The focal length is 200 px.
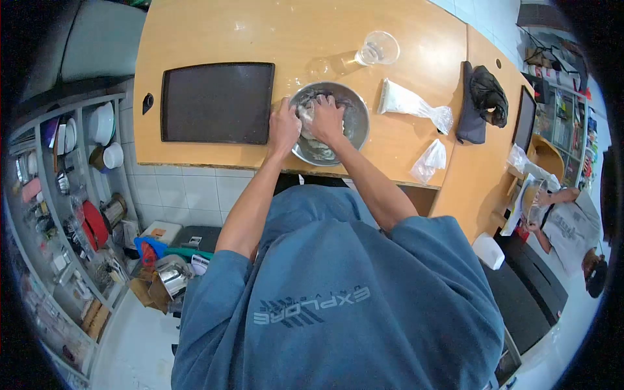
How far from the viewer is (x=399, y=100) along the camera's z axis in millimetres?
494

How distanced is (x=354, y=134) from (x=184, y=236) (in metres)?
1.437

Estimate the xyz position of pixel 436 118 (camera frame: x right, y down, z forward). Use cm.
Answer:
(38.3, -24.1, 49.5)

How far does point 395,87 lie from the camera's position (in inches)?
18.98

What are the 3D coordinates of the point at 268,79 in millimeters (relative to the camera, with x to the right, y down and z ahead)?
(-121, -327, 481)

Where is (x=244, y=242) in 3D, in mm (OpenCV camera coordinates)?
(-117, 79, 326)

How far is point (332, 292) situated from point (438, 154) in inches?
23.91

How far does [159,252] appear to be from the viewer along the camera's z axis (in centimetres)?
108.2

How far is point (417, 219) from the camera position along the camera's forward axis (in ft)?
1.002

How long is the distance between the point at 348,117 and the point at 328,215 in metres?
0.286

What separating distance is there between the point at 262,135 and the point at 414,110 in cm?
45.4

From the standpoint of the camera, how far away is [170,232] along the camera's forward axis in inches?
50.85

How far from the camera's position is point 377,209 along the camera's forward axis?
37.9cm

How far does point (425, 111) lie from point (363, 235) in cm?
43.7

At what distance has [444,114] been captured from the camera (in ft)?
1.621

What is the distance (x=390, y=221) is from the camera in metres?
0.362

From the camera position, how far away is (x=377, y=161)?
2.011ft
